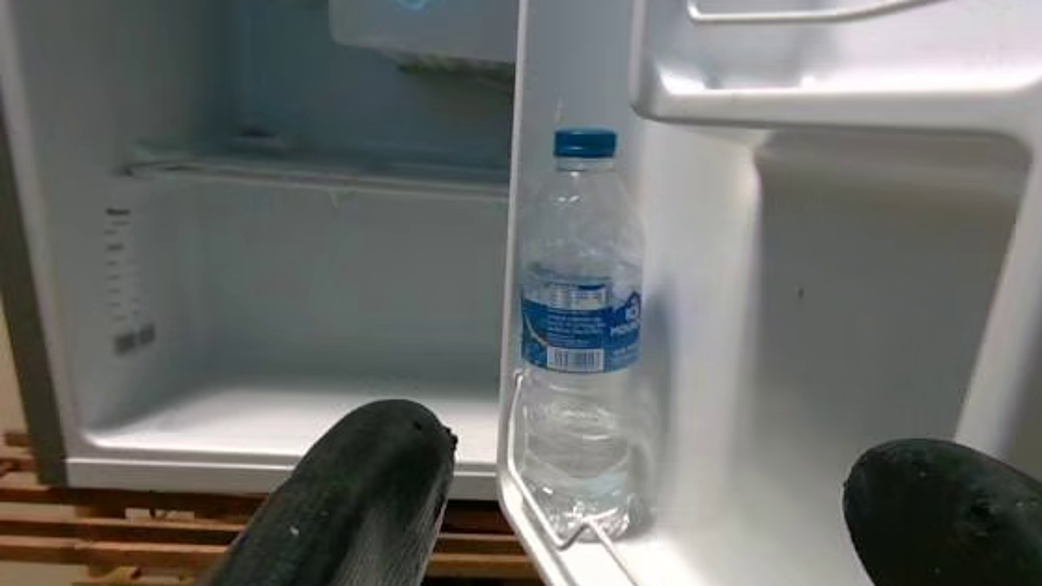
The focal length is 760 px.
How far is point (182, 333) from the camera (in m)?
0.641
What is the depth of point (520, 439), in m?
0.412
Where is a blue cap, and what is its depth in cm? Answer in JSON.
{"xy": [574, 142], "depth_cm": 34.1}
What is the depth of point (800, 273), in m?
0.295
